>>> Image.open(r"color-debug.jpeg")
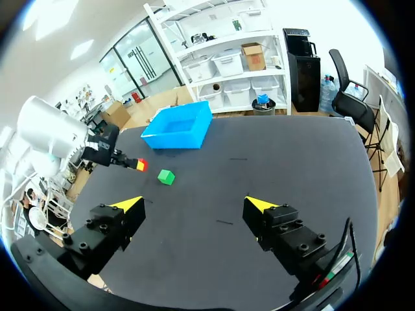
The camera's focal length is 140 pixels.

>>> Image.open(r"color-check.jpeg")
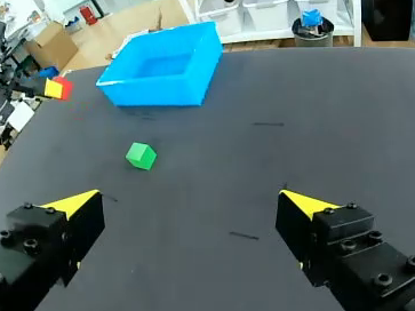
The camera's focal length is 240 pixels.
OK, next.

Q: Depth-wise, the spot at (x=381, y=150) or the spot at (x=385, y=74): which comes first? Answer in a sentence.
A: The nearer one is the spot at (x=381, y=150).
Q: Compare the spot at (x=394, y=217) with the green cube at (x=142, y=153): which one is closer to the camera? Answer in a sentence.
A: The spot at (x=394, y=217) sits closer.
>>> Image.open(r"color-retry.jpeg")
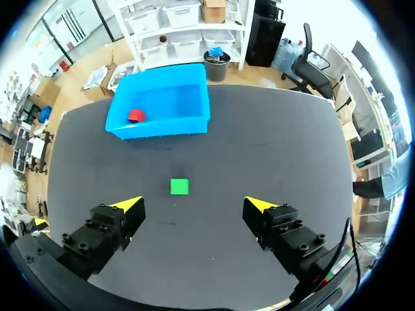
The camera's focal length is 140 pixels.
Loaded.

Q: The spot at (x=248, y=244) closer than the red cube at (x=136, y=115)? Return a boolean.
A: True
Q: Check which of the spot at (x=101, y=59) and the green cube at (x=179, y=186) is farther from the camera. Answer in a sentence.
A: It's the spot at (x=101, y=59).
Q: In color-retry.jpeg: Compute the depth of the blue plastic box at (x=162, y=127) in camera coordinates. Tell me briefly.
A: Depth: 10.4 inches.
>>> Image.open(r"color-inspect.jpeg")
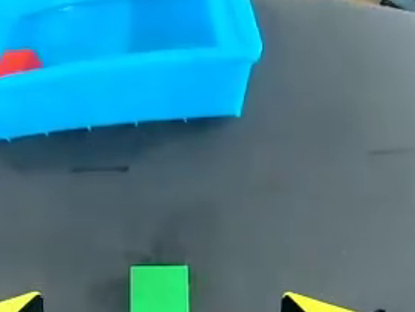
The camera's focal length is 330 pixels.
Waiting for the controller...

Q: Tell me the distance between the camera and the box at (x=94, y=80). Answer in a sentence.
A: It's about 6.8 inches away.
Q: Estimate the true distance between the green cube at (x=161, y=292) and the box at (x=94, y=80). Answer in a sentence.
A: I get 4.7 inches.
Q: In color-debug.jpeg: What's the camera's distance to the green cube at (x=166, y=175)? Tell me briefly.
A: Depth: 13.9 inches.
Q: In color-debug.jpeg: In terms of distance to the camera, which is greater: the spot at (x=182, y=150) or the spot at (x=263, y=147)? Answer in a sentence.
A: The spot at (x=182, y=150) sits farther back.
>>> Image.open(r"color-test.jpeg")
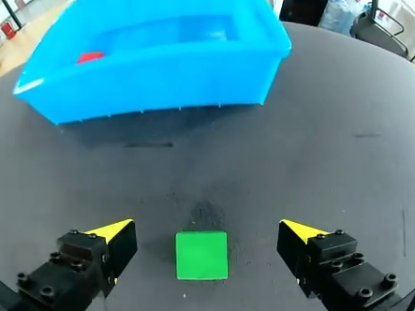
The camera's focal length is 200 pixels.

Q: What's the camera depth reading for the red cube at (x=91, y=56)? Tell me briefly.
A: Close to 6.1 inches.
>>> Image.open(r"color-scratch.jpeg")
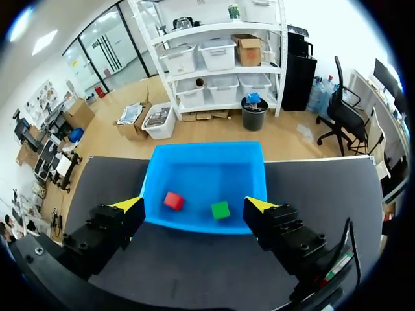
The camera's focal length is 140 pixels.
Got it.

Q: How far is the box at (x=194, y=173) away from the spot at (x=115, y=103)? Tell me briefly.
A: Around 119.2 inches.
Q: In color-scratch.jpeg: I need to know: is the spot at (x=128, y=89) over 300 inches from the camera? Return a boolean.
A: False
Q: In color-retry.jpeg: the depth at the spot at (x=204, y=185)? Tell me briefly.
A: Somewhere near 10.7 inches.
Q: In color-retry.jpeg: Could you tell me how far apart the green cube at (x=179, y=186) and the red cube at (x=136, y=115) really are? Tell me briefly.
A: Around 7.7 inches, point to point.
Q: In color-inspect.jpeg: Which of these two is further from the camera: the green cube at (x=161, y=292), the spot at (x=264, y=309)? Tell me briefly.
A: Probably the spot at (x=264, y=309).
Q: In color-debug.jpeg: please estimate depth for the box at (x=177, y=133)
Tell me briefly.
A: Close to 15.4 inches.
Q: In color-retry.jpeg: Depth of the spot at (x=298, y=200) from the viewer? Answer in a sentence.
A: That's 9.7 inches.
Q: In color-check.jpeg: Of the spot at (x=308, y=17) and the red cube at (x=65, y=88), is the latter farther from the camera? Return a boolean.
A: False
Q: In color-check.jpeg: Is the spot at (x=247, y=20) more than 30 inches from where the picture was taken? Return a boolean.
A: True
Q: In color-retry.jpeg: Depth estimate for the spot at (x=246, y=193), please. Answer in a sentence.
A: It's about 10.3 inches away.
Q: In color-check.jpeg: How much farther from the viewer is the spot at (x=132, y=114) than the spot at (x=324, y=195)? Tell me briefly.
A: About 8.0 inches.
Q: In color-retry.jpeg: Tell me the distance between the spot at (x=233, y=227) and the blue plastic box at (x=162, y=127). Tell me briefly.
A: Around 9.8 inches, point to point.
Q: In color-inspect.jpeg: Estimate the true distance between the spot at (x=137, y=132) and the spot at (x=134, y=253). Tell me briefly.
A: Roughly 3.3 inches in a straight line.
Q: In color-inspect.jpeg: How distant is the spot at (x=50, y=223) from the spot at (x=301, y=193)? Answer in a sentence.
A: I get 6.5 inches.
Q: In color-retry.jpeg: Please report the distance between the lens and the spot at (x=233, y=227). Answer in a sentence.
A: I'd say 9.5 inches.
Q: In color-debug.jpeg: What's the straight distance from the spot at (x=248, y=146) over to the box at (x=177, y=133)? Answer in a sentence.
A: My estimate is 8.0 inches.
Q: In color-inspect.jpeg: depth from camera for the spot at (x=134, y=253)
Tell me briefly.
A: 7.3 inches.
